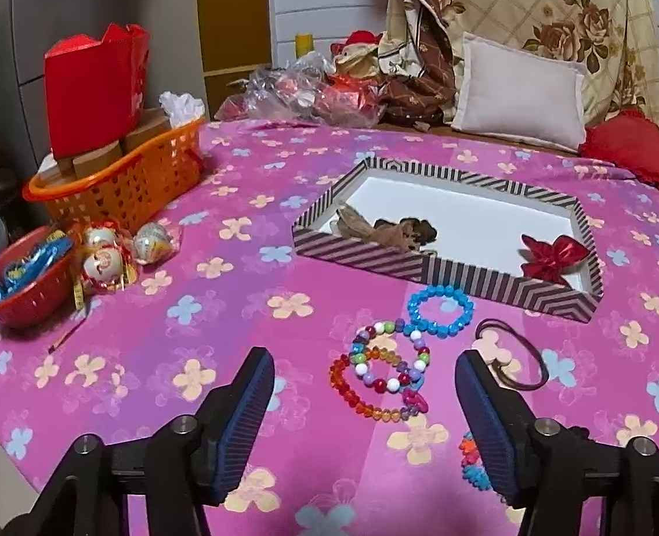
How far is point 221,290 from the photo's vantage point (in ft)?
1.198

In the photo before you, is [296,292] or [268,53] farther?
[268,53]

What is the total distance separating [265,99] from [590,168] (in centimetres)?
79.1

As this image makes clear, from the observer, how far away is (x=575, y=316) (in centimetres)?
28.3

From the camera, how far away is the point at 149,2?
116.3 cm

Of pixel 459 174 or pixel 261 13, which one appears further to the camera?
pixel 261 13

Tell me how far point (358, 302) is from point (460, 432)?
6.13 inches

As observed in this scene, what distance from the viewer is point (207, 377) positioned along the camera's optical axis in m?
0.276

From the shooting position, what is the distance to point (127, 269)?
1.277 feet

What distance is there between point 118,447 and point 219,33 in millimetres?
1541

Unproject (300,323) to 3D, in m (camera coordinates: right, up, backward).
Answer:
(-0.027, -0.050, -0.321)

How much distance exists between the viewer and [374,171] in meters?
0.546

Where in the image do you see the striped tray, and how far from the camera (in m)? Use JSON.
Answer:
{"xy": [444, 277], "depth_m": 0.330}

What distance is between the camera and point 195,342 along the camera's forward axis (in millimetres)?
307

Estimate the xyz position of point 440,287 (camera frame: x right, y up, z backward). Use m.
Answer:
(0.106, -0.019, -0.332)

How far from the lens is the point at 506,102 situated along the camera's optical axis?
0.846 meters

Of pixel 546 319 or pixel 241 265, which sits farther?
pixel 241 265

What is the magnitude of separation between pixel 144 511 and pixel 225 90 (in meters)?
1.490
